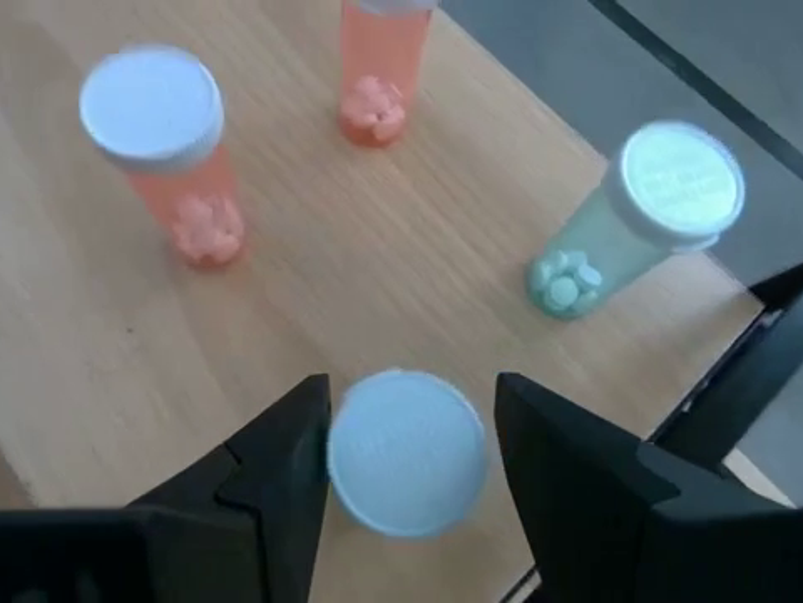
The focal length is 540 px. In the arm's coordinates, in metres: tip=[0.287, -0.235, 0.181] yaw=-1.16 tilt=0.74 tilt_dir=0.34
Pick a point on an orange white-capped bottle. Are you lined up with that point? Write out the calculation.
Orange white-capped bottle: pixel (368, 34)
Going straight down, the gripper lands at: (422, 393)
Offset right in the picture ≈ -0.011 m
Offset up in the picture ≈ 0.090 m
Picture right, in the arm's axes = (cos(yaw), sin(yaw)) = (cos(-1.16), sin(-1.16)) = (0.399, -0.917)
Picture up, in the arm's axes = (-sin(yaw), cos(yaw)) = (0.917, 0.399)
Move = offset right * picture right + offset up * picture up = -0.011 * (0.399, -0.917) + 0.090 * (0.917, 0.399) = (0.078, 0.046) m
Goal = tip + move = (0.287, -0.235) + (0.078, 0.046) = (0.365, -0.189) m
Length of the move = sqrt(0.078^2 + 0.046^2) = 0.091 m
Lined up (within 0.02 m)? 0.091 >= 0.02, so no
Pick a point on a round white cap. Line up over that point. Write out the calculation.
Round white cap: pixel (153, 118)
Going straight down, the gripper lands at: (422, 393)
Offset right in the picture ≈ -0.054 m
Offset up in the picture ≈ 0.047 m
Picture right, in the arm's axes = (cos(yaw), sin(yaw)) = (cos(-1.16), sin(-1.16)) = (0.399, -0.917)
Picture up, in the arm's axes = (-sin(yaw), cos(yaw)) = (0.917, 0.399)
Move = offset right * picture right + offset up * picture up = -0.054 * (0.399, -0.917) + 0.047 * (0.917, 0.399) = (0.022, 0.068) m
Goal = tip + move = (0.287, -0.235) + (0.022, 0.068) = (0.309, -0.167) m
Length of the move = sqrt(0.022^2 + 0.068^2) = 0.071 m
Already lined up (within 0.02 m)? 0.071 >= 0.02, so no
